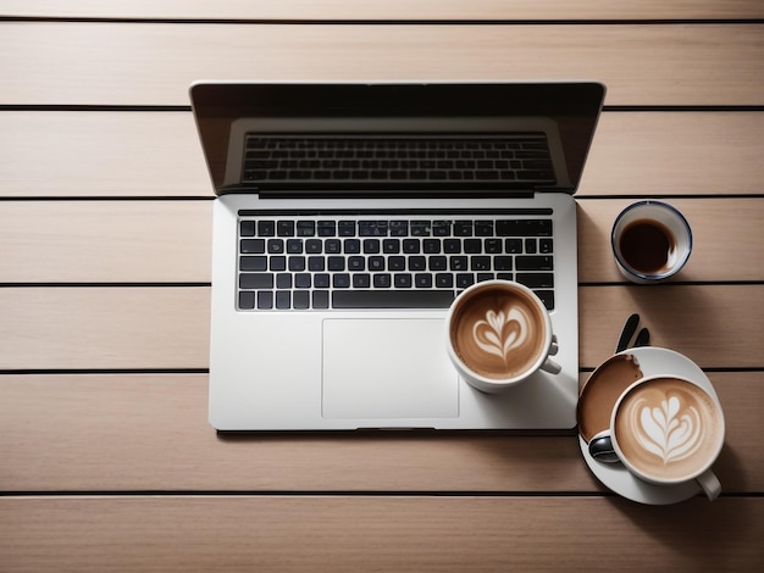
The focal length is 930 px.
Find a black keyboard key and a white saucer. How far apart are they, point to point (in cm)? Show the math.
Black keyboard key: at (392, 299), depth ≈ 79.6 cm
White saucer: at (623, 474), depth ≈ 77.6 cm
Offset in the image plane ≈ 24.2 cm
Depth offset = 79.6 - 77.6 = 2.0 cm
Straight-line distance = sqrt(offset in the image plane^2 + depth offset^2) = sqrt(24.2^2 + 2.0^2) = 24.3 cm
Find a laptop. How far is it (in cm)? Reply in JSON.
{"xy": [385, 246], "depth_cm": 80.2}
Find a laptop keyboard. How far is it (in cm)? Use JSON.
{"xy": [387, 261], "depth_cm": 80.1}
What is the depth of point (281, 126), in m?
0.712
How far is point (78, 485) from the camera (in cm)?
80.1
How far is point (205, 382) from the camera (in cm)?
81.2
